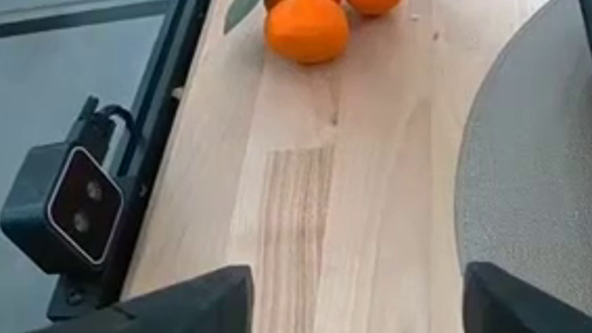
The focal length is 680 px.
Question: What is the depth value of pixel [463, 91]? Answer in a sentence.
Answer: In this image, the depth of pixel [463, 91] is roughly 13.7 in.

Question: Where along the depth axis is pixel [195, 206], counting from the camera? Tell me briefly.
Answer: Along the camera's viewing axis, pixel [195, 206] is 13.8 in out.

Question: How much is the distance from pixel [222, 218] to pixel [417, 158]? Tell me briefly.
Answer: Going straight from pixel [222, 218] to pixel [417, 158] covers 4.0 in.

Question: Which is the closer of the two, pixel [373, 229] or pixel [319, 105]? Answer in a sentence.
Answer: Between pixel [319, 105] and pixel [373, 229], the nearer to the camera turns out to be pixel [373, 229].

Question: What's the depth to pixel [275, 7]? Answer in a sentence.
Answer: As far as I can tell, pixel [275, 7] is 14.7 in from the camera.

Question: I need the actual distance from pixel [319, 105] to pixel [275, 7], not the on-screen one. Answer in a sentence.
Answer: The direct distance between pixel [319, 105] and pixel [275, 7] works out to 2.3 in.

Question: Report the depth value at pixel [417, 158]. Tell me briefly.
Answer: The camera's distance to pixel [417, 158] comes out to 12.9 in.

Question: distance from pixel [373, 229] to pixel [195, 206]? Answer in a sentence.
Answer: Measured in 3D, the distance from pixel [373, 229] to pixel [195, 206] is 3.8 in.

